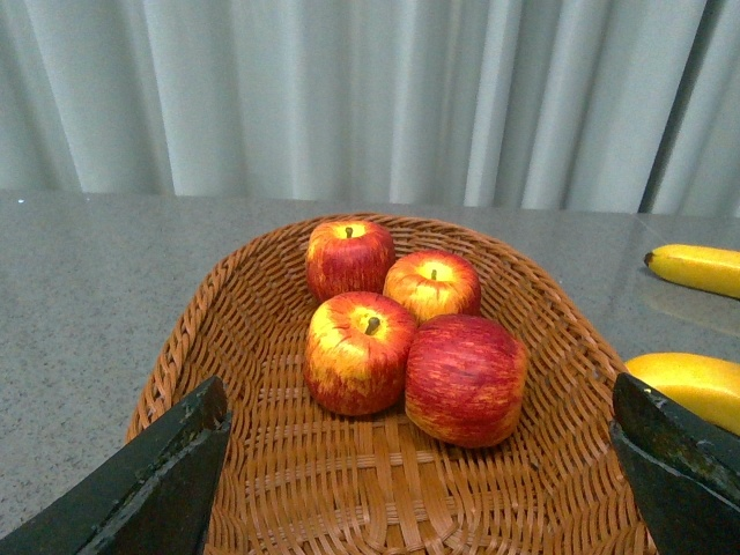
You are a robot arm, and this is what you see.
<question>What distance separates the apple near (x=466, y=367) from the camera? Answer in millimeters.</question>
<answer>approx. 225 mm</answer>
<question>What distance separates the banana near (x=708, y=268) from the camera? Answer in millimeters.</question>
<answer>approx. 430 mm</answer>
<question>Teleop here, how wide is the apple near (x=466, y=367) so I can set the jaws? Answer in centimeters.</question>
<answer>approx. 6 cm</answer>
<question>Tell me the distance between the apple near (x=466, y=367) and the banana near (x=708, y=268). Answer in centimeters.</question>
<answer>approx. 34 cm</answer>
